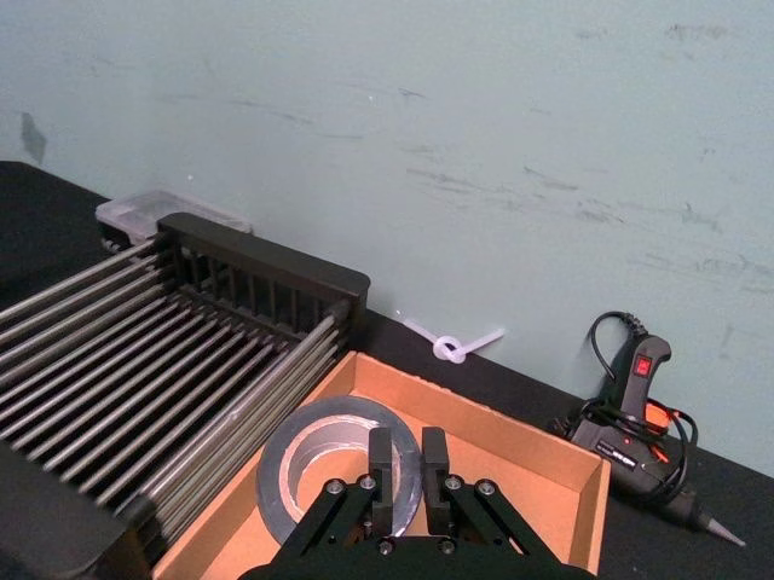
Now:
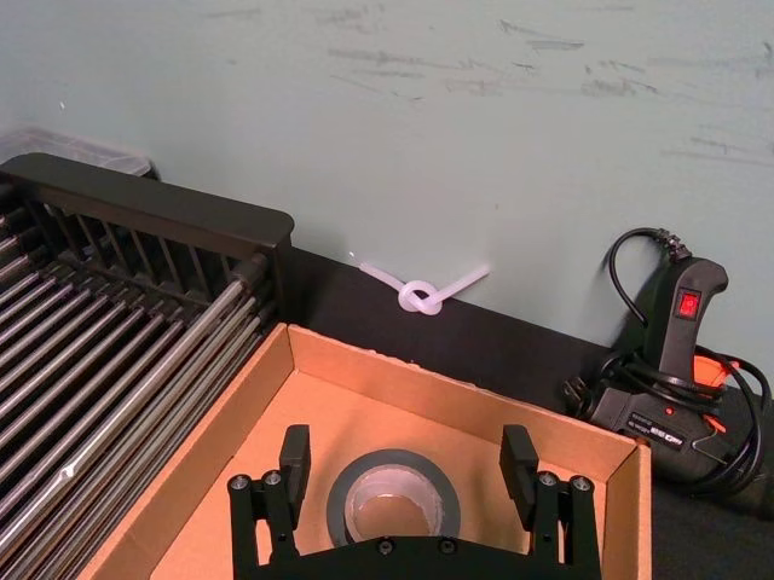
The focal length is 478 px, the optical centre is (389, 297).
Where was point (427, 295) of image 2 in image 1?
[455, 348]
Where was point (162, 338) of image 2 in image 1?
[257, 356]
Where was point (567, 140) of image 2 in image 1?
[565, 246]
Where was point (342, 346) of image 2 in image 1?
[395, 371]
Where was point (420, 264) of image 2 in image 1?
[451, 324]
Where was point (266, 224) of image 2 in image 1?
[351, 279]
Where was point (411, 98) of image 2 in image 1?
[461, 206]
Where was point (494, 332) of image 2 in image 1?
[504, 381]
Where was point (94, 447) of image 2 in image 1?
[244, 406]
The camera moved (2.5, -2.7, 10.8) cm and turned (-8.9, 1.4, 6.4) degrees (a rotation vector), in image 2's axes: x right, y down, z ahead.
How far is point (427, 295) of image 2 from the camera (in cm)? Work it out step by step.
Match in image 1: (455, 348)
Lens distortion: small
Without the rotation = (455, 348) rotated by (8.9, -1.4, -6.4) degrees = (444, 267)
Parallax in y = 267 - 295 = -28 px
Pixels from centre = 267 - 297 = -30 px
Depth = (focal length * move down - pixels from centre * move ahead) / parallax = (478 * (-2.7) - (-30) * 10.8) / (-28) = (-1290.6 - (-324)) / (-28) = -966.6 / (-28) = 34.5 cm
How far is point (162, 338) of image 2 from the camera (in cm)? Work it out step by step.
Match in image 1: (257, 356)
Lens distortion: small
Without the rotation = (257, 356) rotated by (8.9, -1.4, -6.4) degrees = (249, 297)
Parallax in x = 249 - 162 = 87 px
Pixels from centre = 249 - 389 = -140 px
Depth = (focal length * move right - pixels from centre * move ahead) / parallax = (478 * 2.5 - (-140) * 10.8) / 87 = (1195 - (-1512)) / 87 = 2707 / 87 = 31.1 cm
